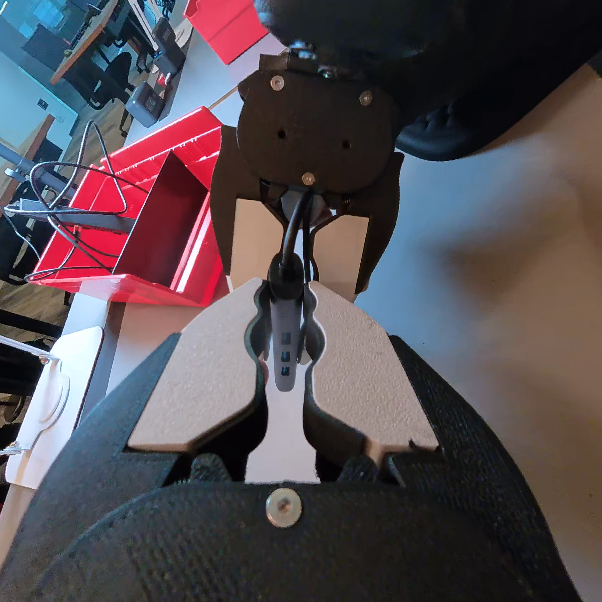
### camera to the spot at pixel [24, 16] distance pls
(Unit: m)
3.989

### the depth at the spot at pixel [104, 453], in m?
0.059

### Depth check: which is nearer the camera, the spot at pixel [268, 148] or the spot at pixel [87, 194]?
spot at pixel [268, 148]

### Please report the distance between the lens and the spot at pixel [12, 397]. (Unit: m)
2.081

### The spot at pixel [284, 213] is less than 0.073m from camera, true?
no

### How far is the spot at pixel [481, 92] from where the picture was taken, in m?
0.248

